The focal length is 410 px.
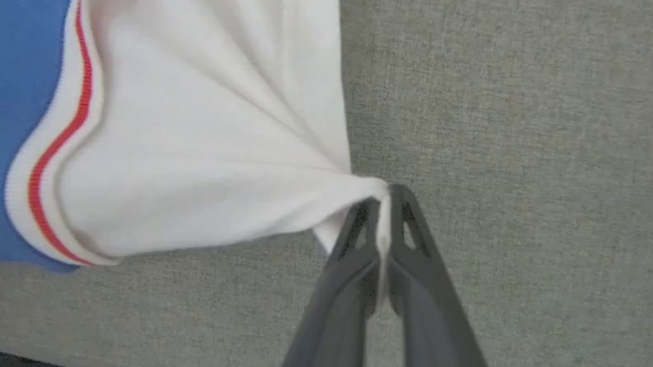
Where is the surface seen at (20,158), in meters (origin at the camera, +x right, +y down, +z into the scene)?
(-0.098, -0.008, 0.143)

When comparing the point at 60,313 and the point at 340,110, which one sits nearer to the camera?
the point at 340,110

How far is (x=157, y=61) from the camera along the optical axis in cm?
13.7

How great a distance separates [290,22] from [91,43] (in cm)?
6.5

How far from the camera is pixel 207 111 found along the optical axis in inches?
5.13

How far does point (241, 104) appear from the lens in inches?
5.03

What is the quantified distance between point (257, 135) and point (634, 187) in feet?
0.42

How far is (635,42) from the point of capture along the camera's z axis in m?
0.12

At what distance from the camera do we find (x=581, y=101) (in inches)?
5.01

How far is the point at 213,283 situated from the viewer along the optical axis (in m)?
0.15

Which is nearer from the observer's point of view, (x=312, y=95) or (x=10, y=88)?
(x=312, y=95)

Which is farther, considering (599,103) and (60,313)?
(60,313)

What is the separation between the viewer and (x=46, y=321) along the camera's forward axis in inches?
6.48

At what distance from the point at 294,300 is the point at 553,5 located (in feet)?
0.46

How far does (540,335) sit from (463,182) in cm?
6.2

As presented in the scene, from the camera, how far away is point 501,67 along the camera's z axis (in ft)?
0.43

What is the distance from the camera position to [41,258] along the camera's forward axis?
0.494 feet

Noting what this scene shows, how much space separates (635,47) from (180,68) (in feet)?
0.50

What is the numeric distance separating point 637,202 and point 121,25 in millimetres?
185

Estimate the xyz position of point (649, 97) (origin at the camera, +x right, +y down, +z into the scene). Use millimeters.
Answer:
(112, -30, 123)

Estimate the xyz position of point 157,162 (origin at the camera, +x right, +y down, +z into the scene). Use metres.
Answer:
(-0.051, -0.007, 0.132)
